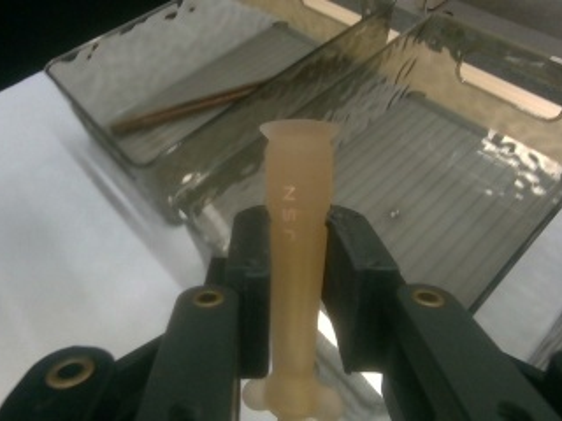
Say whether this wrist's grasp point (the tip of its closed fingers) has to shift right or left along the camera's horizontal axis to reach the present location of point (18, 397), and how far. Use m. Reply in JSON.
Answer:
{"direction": "left", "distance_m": 0.039}

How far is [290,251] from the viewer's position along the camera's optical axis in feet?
0.275

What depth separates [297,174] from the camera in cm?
8.2

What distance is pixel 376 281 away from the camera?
71 millimetres

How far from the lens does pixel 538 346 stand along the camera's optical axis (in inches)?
9.37

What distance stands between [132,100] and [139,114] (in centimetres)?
2.7

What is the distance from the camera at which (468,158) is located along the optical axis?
31.9 centimetres

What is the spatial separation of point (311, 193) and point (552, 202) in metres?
0.283

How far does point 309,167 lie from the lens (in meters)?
0.082

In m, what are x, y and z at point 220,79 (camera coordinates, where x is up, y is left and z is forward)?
(0.135, 0.063, 0.392)

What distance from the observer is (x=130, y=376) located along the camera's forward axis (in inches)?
2.40

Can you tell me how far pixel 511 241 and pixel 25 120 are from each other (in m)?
0.449

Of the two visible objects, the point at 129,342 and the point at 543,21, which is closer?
the point at 129,342

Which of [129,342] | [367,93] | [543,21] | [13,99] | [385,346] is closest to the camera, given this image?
[385,346]

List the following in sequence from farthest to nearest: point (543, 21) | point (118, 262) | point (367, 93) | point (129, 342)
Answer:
1. point (543, 21)
2. point (367, 93)
3. point (118, 262)
4. point (129, 342)

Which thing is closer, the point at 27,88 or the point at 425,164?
the point at 425,164

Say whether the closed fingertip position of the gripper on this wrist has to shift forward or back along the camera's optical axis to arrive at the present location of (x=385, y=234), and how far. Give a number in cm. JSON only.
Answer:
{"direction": "forward", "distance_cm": 17.0}

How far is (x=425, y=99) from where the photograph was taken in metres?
0.359

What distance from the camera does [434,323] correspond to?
0.062 metres

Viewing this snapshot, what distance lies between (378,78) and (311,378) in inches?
10.75

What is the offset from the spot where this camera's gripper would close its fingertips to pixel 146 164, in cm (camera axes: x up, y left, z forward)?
(3.6, 8.7, 12.2)

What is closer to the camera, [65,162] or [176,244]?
[176,244]

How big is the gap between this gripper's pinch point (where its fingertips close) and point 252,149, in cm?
13.9

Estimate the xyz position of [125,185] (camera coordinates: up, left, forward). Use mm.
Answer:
(22, 134, 323)

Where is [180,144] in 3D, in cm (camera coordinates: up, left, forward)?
(4.2, 6.5, 24.1)

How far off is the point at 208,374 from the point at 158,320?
0.738 ft

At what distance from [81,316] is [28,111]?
9.74 inches
